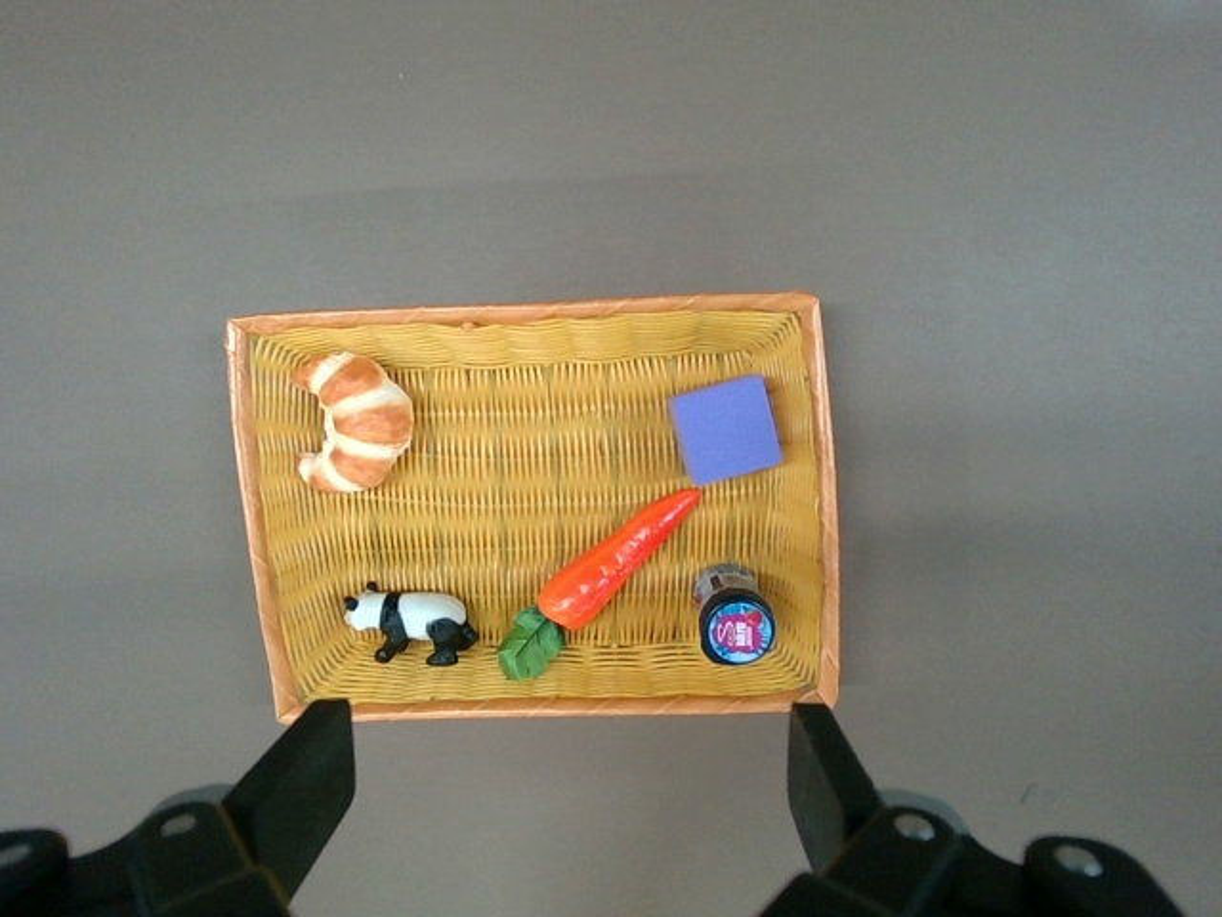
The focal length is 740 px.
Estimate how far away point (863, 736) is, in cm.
57.7
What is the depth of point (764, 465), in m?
0.49
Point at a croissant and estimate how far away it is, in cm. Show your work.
Position in the image: (367, 409)
Endpoints: (350, 353), (359, 489)
Apparent span = sqrt((359 - 350)^2 + (489 - 353)^2) = 136 px
Real span ≈ 9.4 cm
Depth = focal length * real span / apparent span = 740 * 9.4 / 136 = 51.1 cm
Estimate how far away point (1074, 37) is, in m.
0.52
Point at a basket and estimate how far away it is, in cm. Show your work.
Position in the image: (545, 444)
Endpoints: (247, 524), (834, 498)
Apparent span = sqrt((834 - 247)^2 + (524 - 498)^2) = 588 px
Real span ≈ 39.7 cm
Depth = focal length * real span / apparent span = 740 * 39.7 / 588 = 50.0 cm
